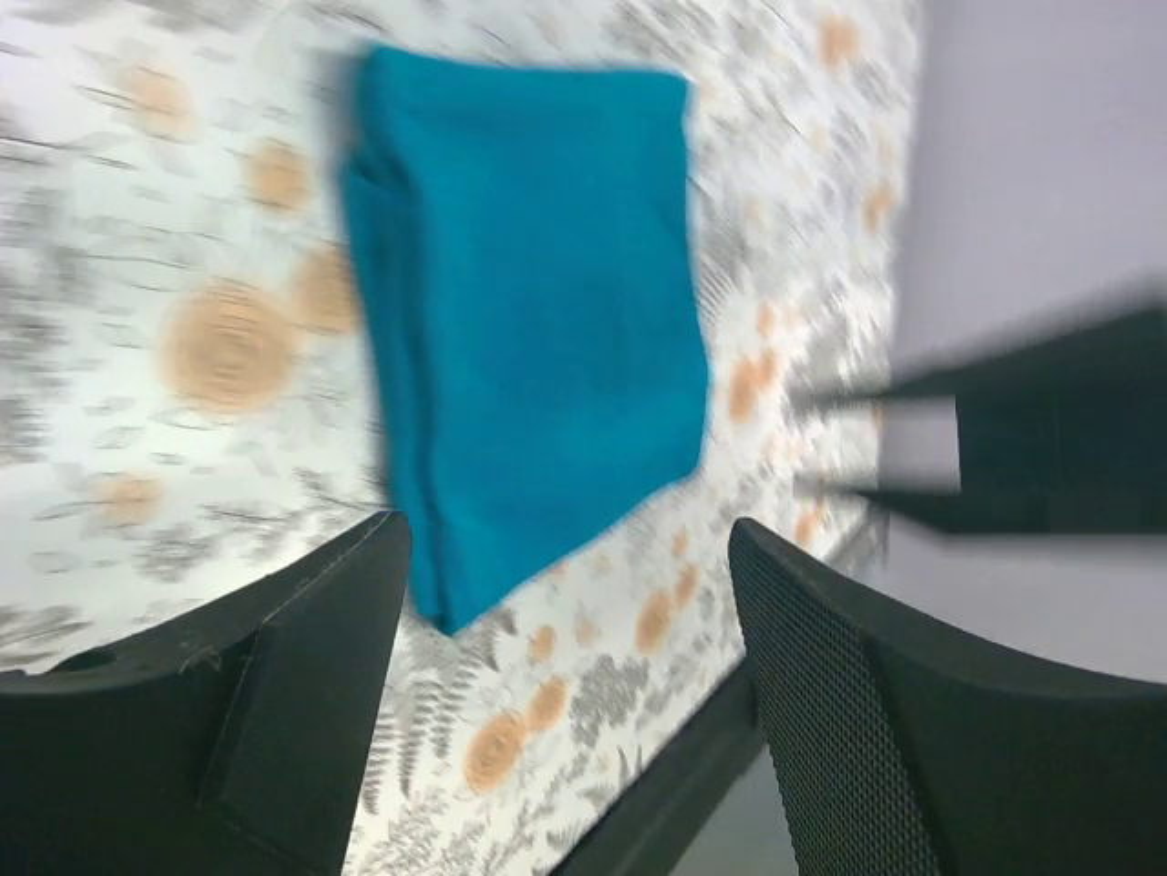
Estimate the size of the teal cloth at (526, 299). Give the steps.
True span ≈ 20.4 cm
Edge pixels: (509, 67), (547, 564)
Span in pixels = √((547 - 509)² + (564 - 67)²) = 498 px
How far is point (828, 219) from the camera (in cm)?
57.7
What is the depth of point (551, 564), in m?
0.334
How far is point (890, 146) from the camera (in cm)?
67.0
